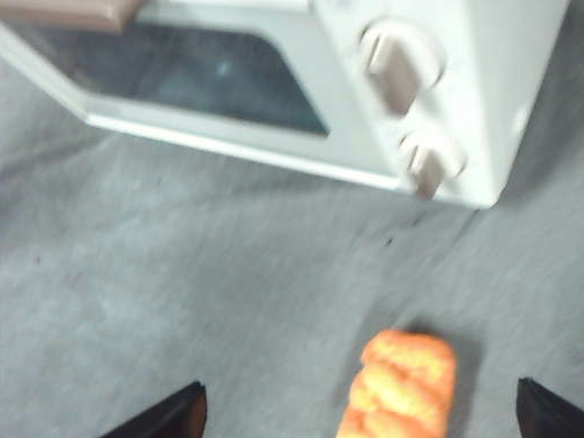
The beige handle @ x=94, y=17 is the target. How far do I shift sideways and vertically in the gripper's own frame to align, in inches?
Left by 4.7 inches, then up by 3.7 inches.
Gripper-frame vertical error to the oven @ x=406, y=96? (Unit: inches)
Up by 2.5 inches.
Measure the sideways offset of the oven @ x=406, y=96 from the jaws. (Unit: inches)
Right by 0.7 inches.
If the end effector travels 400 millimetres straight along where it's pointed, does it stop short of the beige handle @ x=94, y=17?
No.
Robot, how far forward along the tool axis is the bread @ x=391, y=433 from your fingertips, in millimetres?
Around 120 millimetres.
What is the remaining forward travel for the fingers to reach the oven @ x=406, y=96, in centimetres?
Around 12.5 centimetres.
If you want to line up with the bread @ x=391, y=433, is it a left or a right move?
Right.
